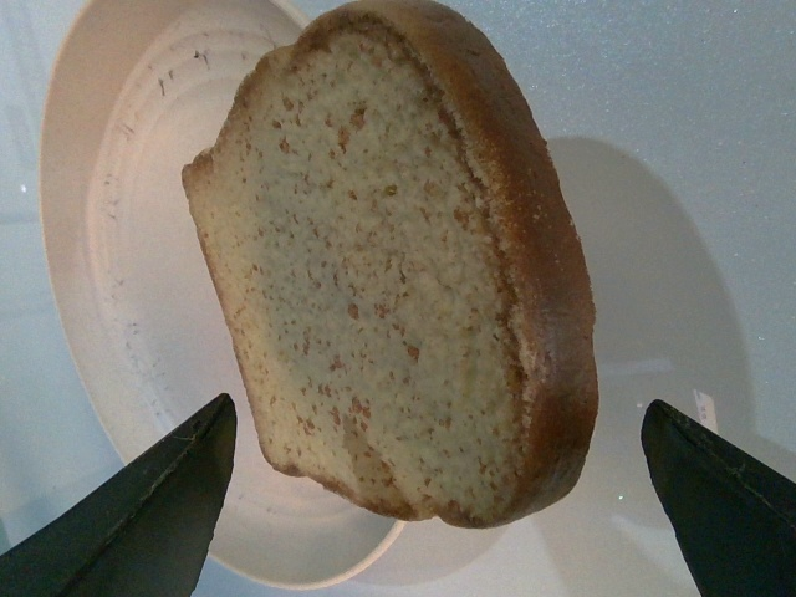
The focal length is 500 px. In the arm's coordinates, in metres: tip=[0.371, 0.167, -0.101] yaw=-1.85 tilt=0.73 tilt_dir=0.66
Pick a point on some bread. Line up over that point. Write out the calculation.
Bread: pixel (399, 273)
Going straight down, the gripper lands at: (437, 415)
Gap right in the picture ~ -0.002 m
Gap up in the picture ~ 0.029 m
Picture right, in the arm's axes = (cos(yaw), sin(yaw)) = (cos(-1.85), sin(-1.85)) = (-0.276, -0.961)
Picture up, in the arm's axes = (-sin(yaw), cos(yaw)) = (0.961, -0.276)
Move = gap right * picture right + gap up * picture up = -0.002 * (-0.276, -0.961) + 0.029 * (0.961, -0.276) = (0.028, -0.006) m
New position = tip + move = (0.371, 0.167) + (0.028, -0.006) = (0.399, 0.161) m
Distance to move = sqrt(0.028**2 + (-0.006)**2) = 0.029 m
Lined up before the move (within 0.02 m)? 0.029 >= 0.02, so no
